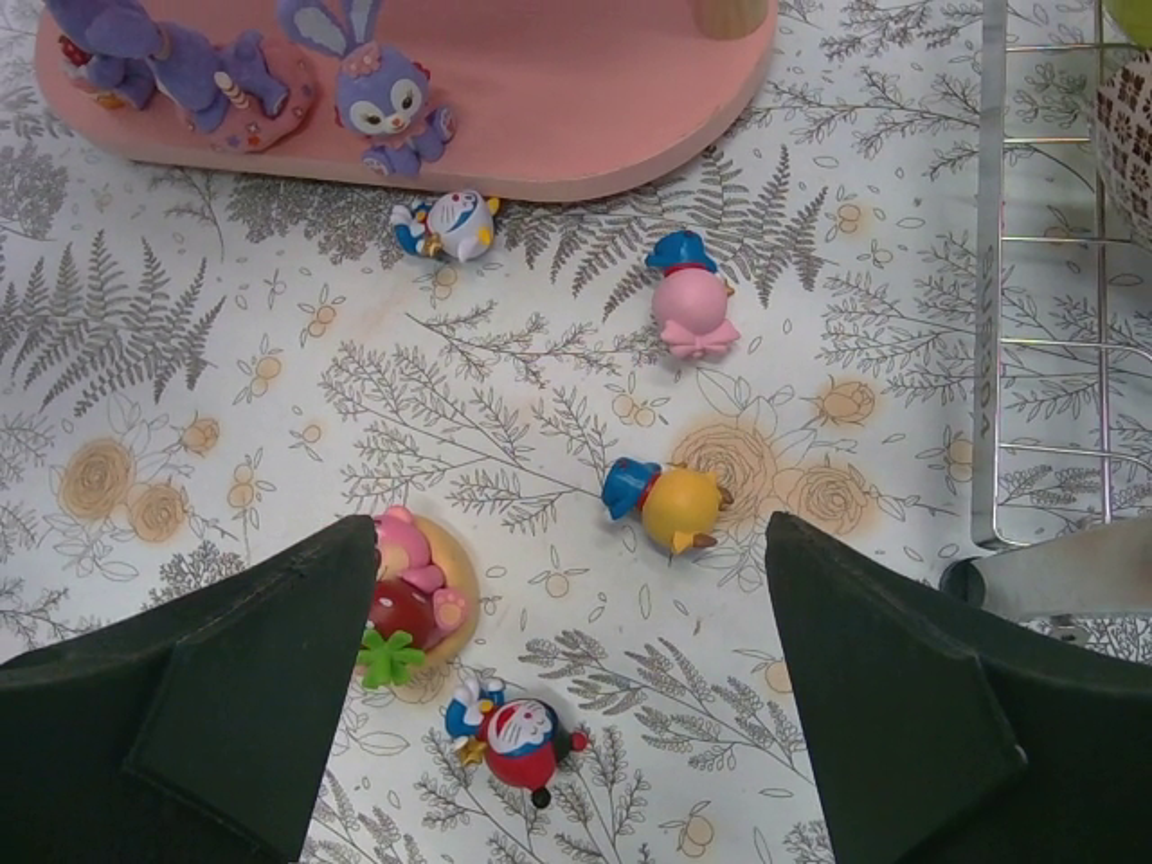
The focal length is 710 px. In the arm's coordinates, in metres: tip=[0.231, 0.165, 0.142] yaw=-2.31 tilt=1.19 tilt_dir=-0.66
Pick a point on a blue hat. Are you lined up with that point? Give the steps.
Blue hat: pixel (681, 247)
Where the gripper would land if lowered vertically: (642, 591)
Offset right in the picture ≈ 0.022 m
Offset up in the picture ≈ 0.132 m
Picture right, in the arm's axes = (cos(yaw), sin(yaw)) = (cos(-2.31), sin(-2.31)) = (-0.674, -0.739)
Picture up, in the arm's axes = (-sin(yaw), cos(yaw)) = (0.739, -0.674)
Move = offset right * picture right + offset up * picture up = 0.022 * (-0.674, -0.739) + 0.132 * (0.739, -0.674) = (0.083, -0.105) m
Goal = tip + move = (0.231, 0.165) + (0.083, -0.105) = (0.314, 0.060) m
Length of the move = sqrt(0.083^2 + (-0.105)^2) = 0.134 m
Lined up (within 0.02 m)? 0.134 >= 0.02, so no
